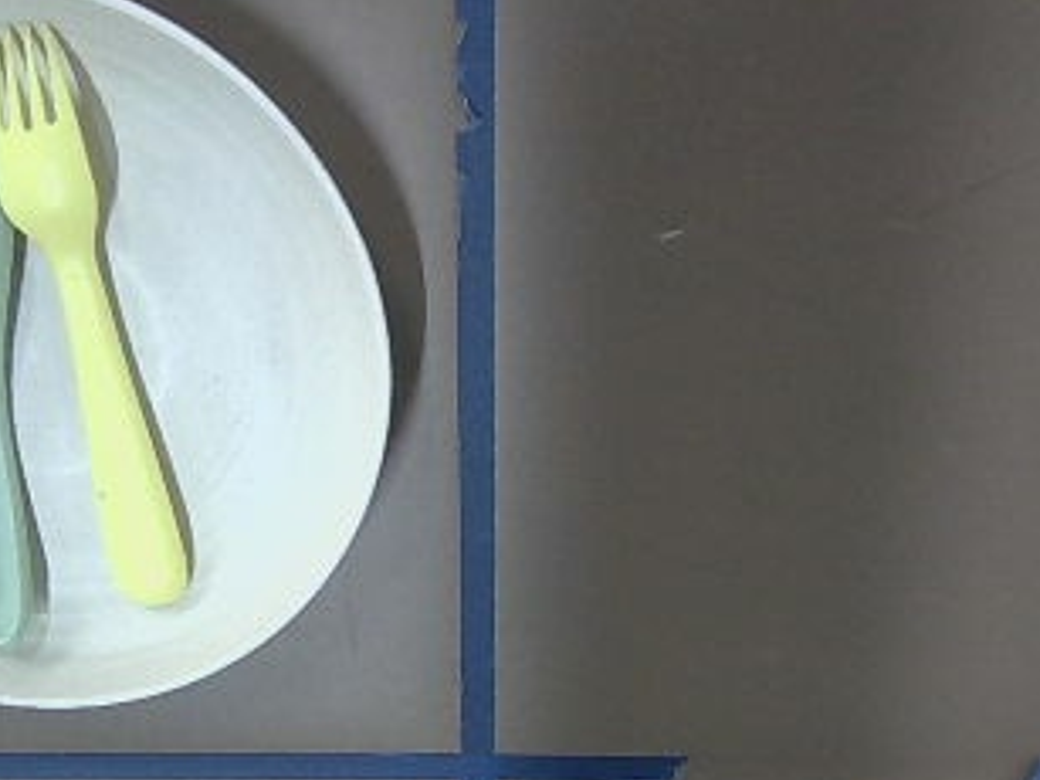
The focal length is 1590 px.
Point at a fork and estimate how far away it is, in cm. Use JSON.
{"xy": [35, 137], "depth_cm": 39.5}
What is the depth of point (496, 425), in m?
0.441
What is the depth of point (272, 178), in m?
0.408
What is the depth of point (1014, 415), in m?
0.433
